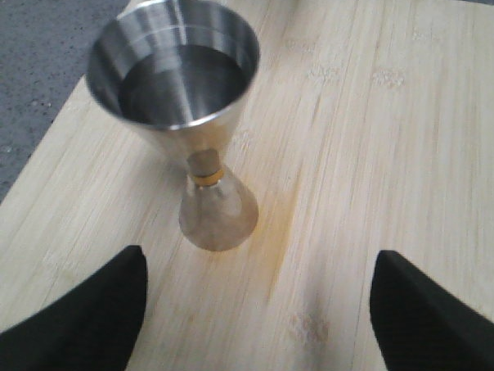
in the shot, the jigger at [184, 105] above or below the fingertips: Above.
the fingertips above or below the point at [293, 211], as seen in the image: Below.
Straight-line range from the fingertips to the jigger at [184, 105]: 5.8cm.
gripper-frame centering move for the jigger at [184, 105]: Left 2.4cm; up 4.3cm.
